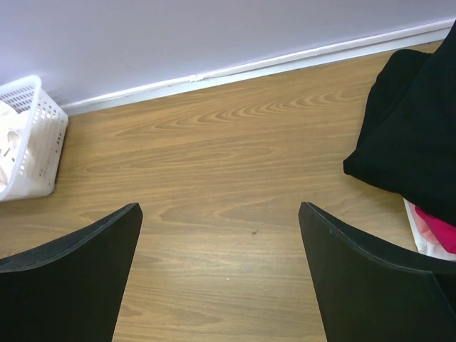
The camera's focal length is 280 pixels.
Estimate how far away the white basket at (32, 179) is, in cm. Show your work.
Physical size ~ 24.5 cm
Edge pixels: (34, 75), (34, 197)
Apparent size = 197 - 75 = 122 px
Depth = focal length * physical size / apparent size = 280 * 24.5 / 122 = 56.2 cm
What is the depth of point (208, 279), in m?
0.401
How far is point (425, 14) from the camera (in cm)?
39.2
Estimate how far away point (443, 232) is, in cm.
26.0
